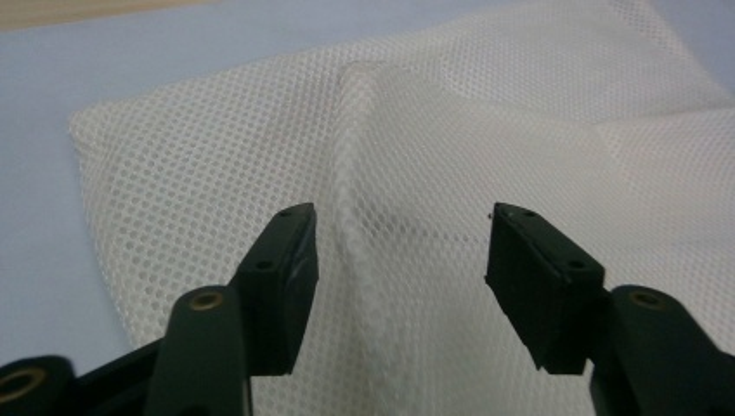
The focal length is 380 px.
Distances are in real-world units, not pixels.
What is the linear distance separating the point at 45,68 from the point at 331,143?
14.1 cm

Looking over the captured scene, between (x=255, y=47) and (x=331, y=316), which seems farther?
(x=255, y=47)

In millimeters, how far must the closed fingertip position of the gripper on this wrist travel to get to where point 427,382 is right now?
61

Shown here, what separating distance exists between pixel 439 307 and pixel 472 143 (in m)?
0.092

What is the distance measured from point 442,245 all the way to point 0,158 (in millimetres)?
194

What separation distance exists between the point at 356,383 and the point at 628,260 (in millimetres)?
165

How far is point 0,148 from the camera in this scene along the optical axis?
15.9cm

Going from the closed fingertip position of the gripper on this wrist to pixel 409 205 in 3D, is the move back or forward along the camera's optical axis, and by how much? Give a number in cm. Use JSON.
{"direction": "forward", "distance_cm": 6.0}

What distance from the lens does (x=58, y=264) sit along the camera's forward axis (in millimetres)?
147

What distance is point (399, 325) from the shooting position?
14.4 cm

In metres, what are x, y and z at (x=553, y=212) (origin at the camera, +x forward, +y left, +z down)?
(0.205, -0.102, 0.002)

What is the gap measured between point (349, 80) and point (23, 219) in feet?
0.497

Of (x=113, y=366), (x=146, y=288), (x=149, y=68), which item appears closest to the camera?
(x=113, y=366)

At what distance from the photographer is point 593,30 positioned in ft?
0.891

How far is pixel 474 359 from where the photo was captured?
0.527 feet

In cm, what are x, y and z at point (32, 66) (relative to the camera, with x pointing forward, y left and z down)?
(17.6, 15.8, -6.7)

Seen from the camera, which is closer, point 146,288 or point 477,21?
point 146,288

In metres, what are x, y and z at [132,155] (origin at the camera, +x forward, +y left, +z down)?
(0.166, 0.105, -0.024)

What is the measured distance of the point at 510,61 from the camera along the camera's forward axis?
24.3 centimetres

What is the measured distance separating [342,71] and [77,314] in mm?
157

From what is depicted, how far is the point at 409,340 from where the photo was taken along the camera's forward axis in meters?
0.142

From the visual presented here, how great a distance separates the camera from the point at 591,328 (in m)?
0.073

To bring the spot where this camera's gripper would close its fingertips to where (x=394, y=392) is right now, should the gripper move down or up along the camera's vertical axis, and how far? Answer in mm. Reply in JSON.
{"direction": "down", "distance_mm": 52}

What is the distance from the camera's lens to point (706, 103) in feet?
0.851

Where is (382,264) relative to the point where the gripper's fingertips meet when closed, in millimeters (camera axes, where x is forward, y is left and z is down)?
(45, 3, 16)

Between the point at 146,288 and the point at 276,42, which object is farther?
the point at 276,42

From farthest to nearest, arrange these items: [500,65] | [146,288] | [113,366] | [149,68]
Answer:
[500,65]
[149,68]
[146,288]
[113,366]
